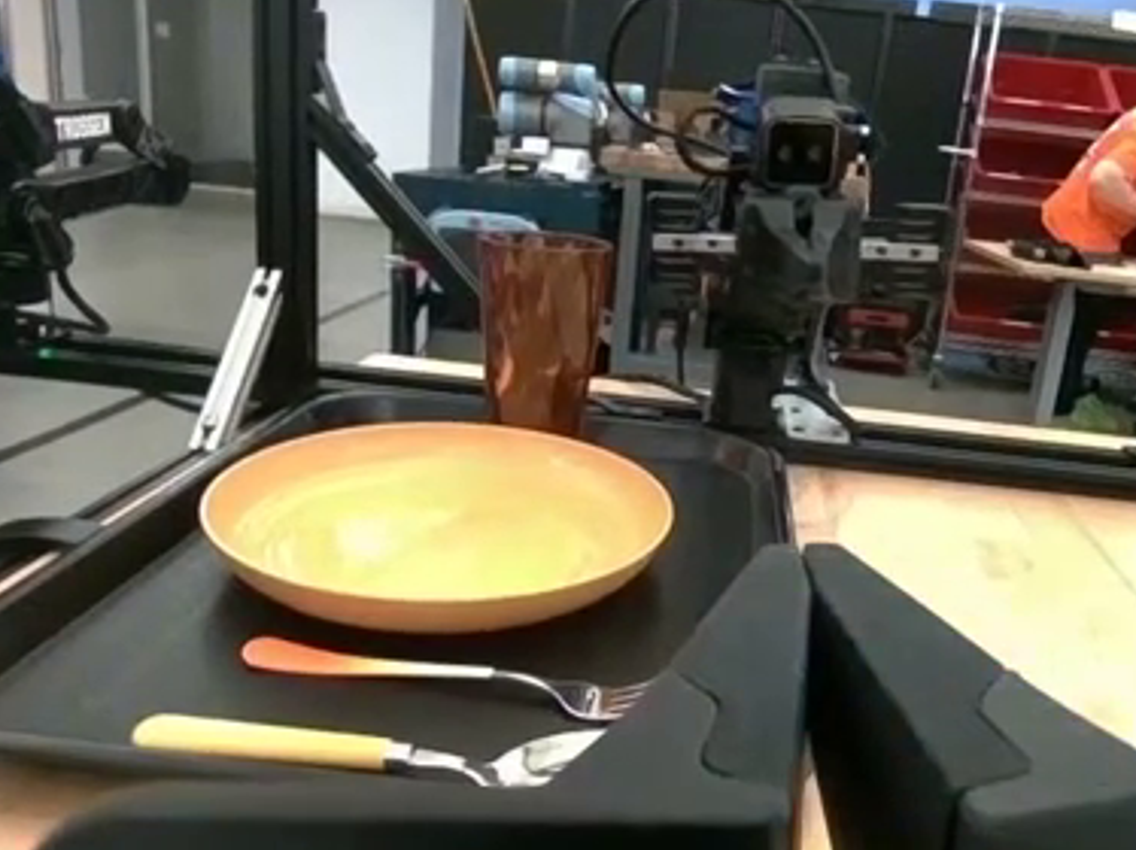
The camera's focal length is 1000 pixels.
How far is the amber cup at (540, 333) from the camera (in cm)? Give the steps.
Physical size ≈ 7.7 cm
Edges: (481, 333), (599, 333)
Size in pixels = 599 - 481 = 118 px
Depth = focal length · physical size / size in pixels = 1000 · 7.7 / 118 = 65.3 cm
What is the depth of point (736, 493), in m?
0.681
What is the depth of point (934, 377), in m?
4.098
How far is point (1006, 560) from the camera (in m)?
0.625
